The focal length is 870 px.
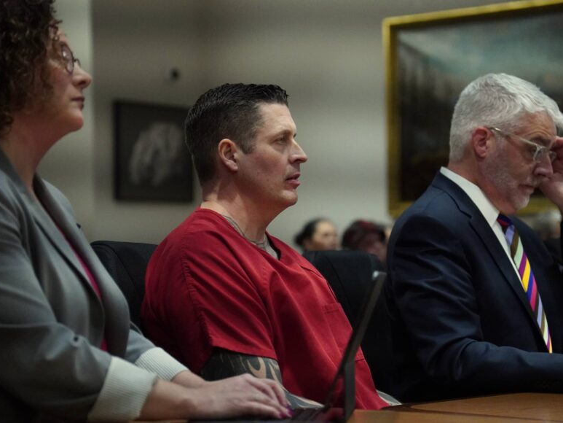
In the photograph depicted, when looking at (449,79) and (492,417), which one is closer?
(492,417)

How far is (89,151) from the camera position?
6810 millimetres

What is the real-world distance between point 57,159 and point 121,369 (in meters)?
5.24

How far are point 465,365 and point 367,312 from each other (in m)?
0.95

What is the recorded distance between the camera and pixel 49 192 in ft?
5.93

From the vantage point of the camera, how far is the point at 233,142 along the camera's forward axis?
245 centimetres

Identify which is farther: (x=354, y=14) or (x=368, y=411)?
(x=354, y=14)

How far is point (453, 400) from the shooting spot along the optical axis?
7.33 ft

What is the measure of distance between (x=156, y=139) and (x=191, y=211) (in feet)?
2.41

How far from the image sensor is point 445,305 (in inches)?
99.7

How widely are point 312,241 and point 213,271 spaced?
5198 mm

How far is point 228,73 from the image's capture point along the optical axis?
27.9 feet

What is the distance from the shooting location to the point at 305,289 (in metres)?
2.35

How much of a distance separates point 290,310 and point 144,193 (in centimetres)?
576

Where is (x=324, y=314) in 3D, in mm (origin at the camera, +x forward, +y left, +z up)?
(2371, -117, -279)

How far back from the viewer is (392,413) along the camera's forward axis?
1.84 metres

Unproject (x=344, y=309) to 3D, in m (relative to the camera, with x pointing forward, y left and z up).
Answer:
(2.83, -0.20, -0.32)

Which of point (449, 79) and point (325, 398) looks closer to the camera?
point (325, 398)

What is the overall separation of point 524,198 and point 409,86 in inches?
184

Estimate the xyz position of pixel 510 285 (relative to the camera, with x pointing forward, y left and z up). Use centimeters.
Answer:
(268, -70, -23)

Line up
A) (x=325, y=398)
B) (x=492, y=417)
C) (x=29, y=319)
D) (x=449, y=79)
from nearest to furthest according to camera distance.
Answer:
1. (x=29, y=319)
2. (x=492, y=417)
3. (x=325, y=398)
4. (x=449, y=79)

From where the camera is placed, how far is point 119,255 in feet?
7.84

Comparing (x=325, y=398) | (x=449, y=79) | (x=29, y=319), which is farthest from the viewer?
(x=449, y=79)
